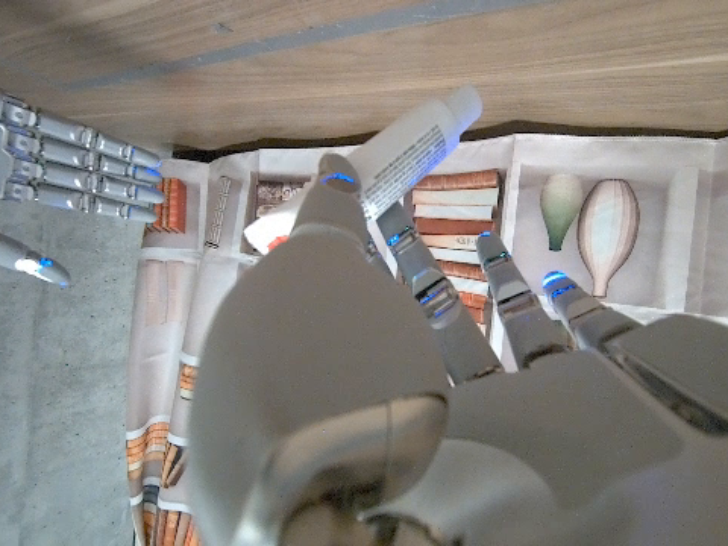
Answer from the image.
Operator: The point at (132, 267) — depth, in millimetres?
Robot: Approximately 923 millimetres.
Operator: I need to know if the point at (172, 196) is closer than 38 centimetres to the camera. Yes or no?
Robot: No.
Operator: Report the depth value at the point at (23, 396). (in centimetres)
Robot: Approximately 78.2 centimetres.
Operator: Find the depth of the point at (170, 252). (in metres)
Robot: Approximately 0.764 metres.
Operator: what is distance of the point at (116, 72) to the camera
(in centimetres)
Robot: Approximately 50.1 centimetres.
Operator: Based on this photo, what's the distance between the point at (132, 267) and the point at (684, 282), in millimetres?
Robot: Approximately 1102 millimetres.
